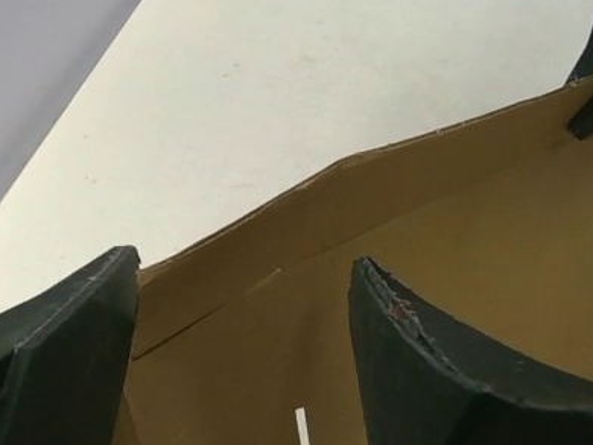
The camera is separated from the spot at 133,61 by 682mm.
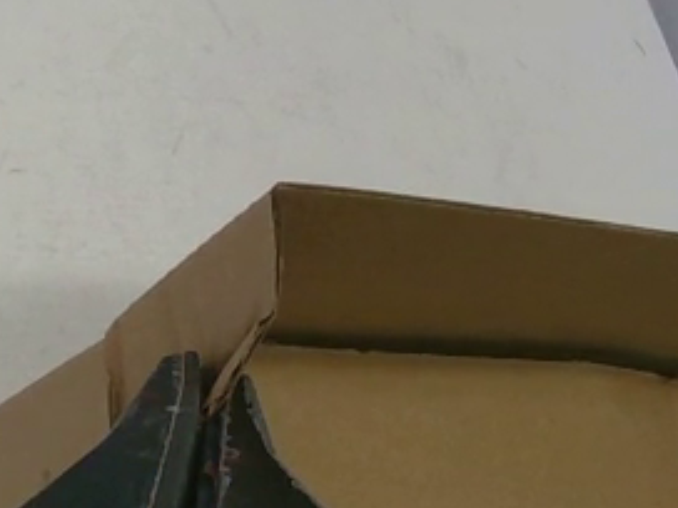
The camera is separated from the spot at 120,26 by 431mm.
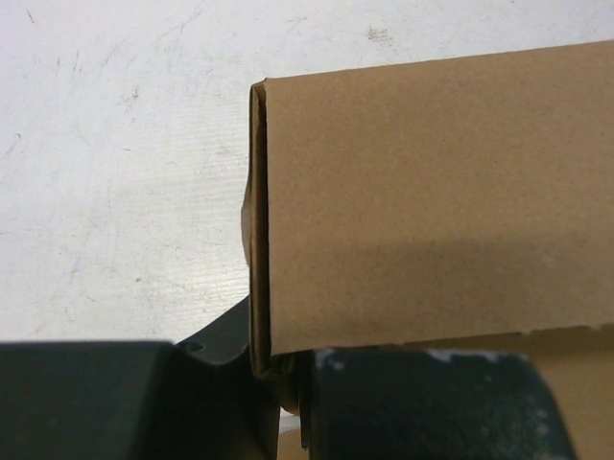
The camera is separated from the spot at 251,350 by 69mm.
